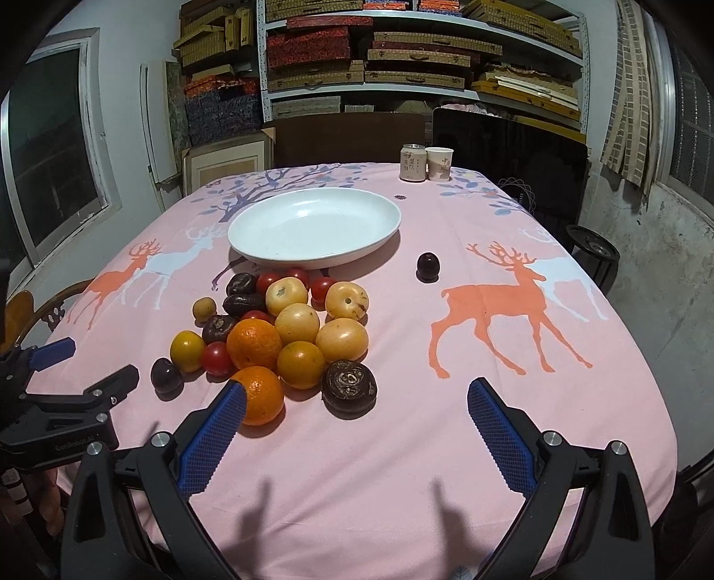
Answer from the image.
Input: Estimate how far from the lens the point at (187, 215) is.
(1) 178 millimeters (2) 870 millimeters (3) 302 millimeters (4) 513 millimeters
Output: 4
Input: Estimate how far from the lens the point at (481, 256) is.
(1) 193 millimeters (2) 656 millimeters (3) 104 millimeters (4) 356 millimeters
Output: 4
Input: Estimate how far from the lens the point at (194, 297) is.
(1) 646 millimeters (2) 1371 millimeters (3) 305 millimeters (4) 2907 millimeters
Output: 3
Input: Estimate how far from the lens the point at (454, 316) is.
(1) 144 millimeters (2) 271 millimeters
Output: 2
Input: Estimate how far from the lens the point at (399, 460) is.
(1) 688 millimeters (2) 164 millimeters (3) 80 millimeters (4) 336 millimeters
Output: 2
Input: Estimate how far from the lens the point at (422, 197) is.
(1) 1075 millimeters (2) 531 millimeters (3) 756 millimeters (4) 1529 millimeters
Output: 2
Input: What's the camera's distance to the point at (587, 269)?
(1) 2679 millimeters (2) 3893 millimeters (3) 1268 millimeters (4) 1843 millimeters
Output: 3
